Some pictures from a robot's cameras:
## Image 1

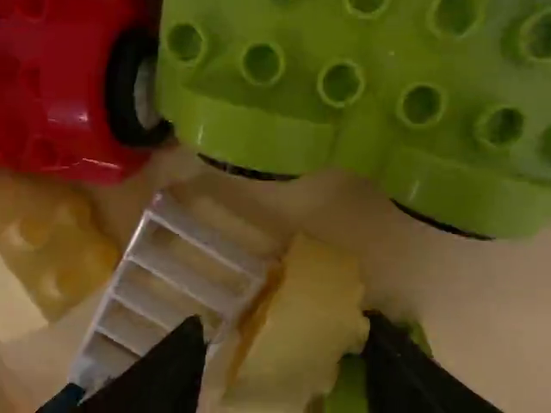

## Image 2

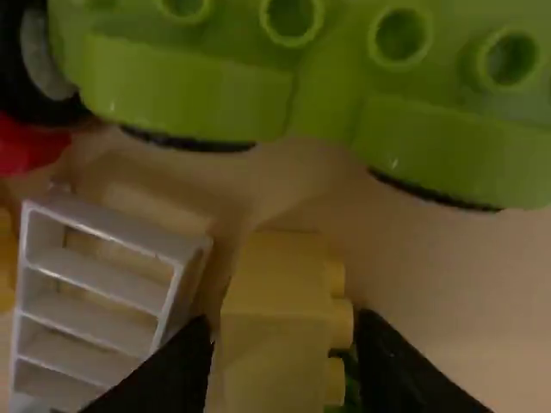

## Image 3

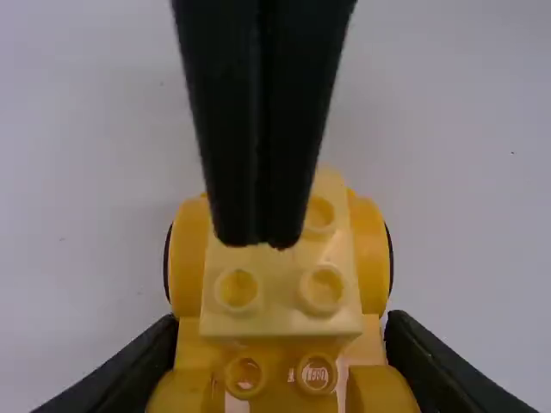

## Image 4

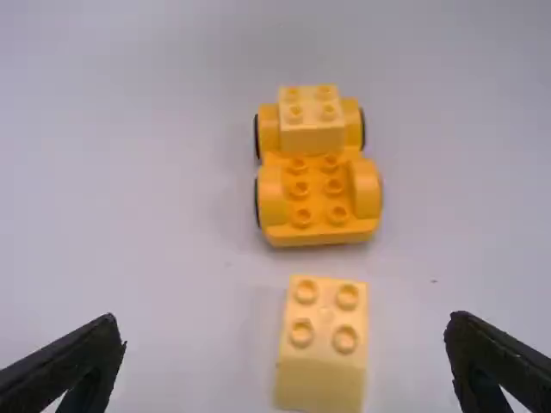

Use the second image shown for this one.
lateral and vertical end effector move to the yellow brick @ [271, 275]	0.3 cm to the left; 3.1 cm up
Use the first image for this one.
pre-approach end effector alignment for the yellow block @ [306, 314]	0.5 cm to the right; 1.2 cm up
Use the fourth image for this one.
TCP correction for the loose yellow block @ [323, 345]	1.4 cm to the right; 2.6 cm down
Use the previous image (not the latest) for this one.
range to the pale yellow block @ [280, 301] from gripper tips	3.1 cm
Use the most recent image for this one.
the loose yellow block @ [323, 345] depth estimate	12.3 cm
